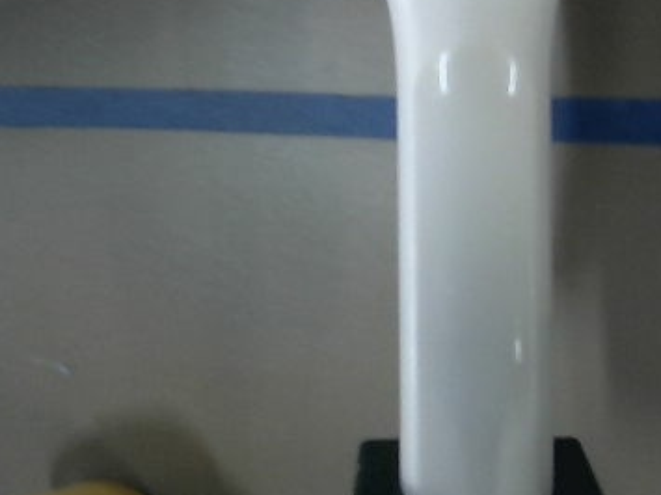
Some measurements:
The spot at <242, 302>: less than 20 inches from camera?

Yep

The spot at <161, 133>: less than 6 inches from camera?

Nope

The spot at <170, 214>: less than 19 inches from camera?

Yep

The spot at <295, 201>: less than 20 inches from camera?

Yep

